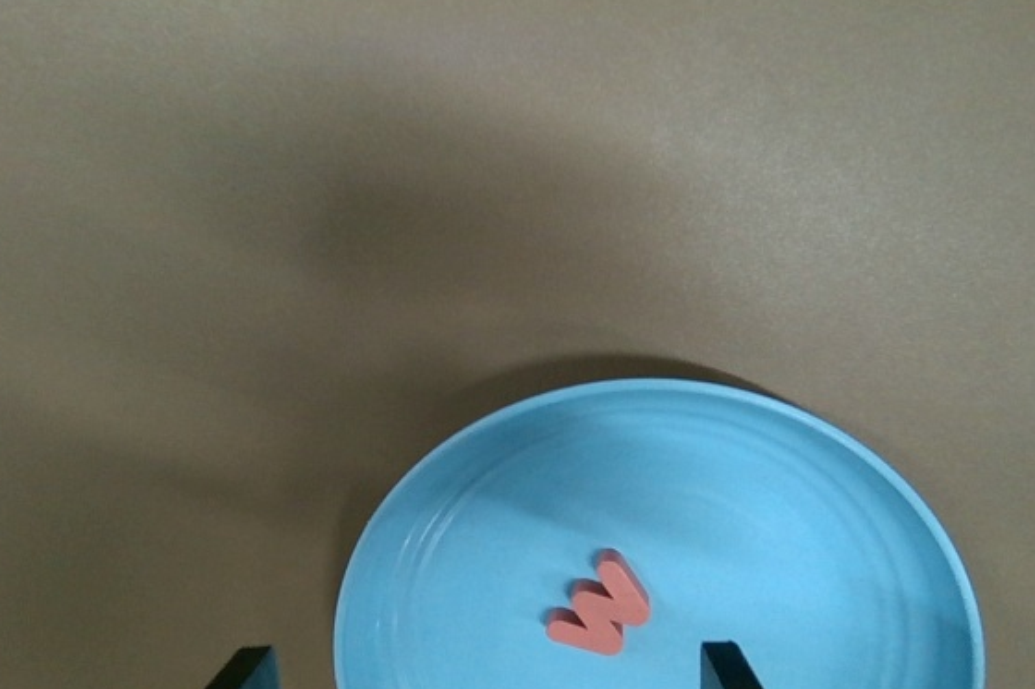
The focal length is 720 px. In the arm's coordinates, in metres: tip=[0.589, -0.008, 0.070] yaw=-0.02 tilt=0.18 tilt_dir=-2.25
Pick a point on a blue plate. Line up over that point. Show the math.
Blue plate: pixel (754, 501)
Spot straight below the gripper: (526, 524)
Error right in the image ≈ 0.071 m
Error up in the image ≈ 0.011 m
Image right, in the arm's axes = (cos(yaw), sin(yaw)) = (cos(-0.02), sin(-0.02)) = (1.000, -0.020)
Image up, in the arm's axes = (-sin(yaw), cos(yaw)) = (0.020, 1.000)
Move = error right · image right + error up · image up = 0.071 · (1.000, -0.020) + 0.011 · (0.020, 1.000) = (0.071, 0.010) m
New position = tip + move = (0.589, -0.008) + (0.071, 0.010) = (0.660, 0.002) m
Length of the move = √(0.071² + 0.010²) = 0.072 m
Already lined up (within 0.02 m)? 0.072 ≥ 0.02, so no
